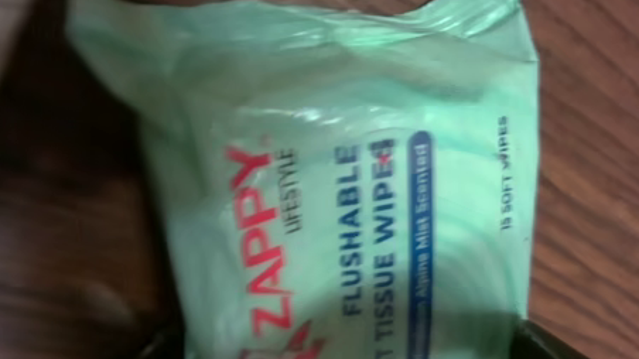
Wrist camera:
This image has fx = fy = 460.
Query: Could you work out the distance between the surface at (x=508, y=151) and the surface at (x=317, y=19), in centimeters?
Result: 4.1 centimeters
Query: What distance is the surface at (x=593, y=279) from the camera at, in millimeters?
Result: 151 millimeters
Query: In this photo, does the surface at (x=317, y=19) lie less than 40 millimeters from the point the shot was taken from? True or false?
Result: false
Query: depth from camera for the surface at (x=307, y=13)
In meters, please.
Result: 0.079 meters
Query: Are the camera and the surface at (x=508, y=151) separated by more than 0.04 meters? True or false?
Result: true
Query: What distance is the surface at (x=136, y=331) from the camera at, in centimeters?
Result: 9.6 centimeters
